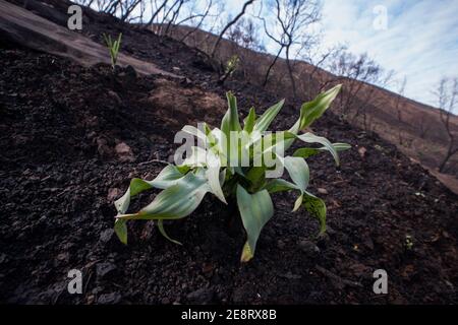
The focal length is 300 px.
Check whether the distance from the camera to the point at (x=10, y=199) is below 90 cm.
Yes.
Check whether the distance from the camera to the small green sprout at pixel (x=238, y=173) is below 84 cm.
Yes.
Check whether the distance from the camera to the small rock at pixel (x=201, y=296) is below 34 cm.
No.
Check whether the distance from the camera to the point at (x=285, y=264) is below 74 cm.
Yes.
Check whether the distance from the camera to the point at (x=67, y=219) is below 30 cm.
No.
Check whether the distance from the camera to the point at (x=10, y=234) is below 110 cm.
Yes.
